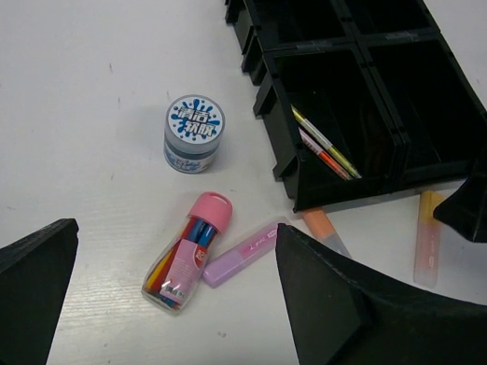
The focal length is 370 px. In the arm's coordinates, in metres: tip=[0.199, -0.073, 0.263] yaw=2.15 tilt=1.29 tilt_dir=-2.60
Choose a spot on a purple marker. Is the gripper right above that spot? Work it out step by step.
Purple marker: pixel (219, 270)
Where the gripper would land: (159, 295)
Offset right in the picture ≈ 0.062 m
Offset up in the picture ≈ 0.030 m
Picture right, in the arm's axes = (cos(yaw), sin(yaw)) = (cos(2.15), sin(2.15)) = (-0.547, 0.837)
Picture up, in the arm's axes = (-sin(yaw), cos(yaw)) = (-0.837, -0.547)
Move = offset right × picture right + offset up × picture up = 0.062 × (-0.547, 0.837) + 0.030 × (-0.837, -0.547) = (-0.059, 0.035) m
Goal = tip + move = (0.199, -0.073) + (-0.059, 0.035) = (0.140, -0.038) m
Length of the move = √((-0.059)² + 0.035²) = 0.069 m
Lined up (within 0.02 m)? 0.069 ≥ 0.02, so no
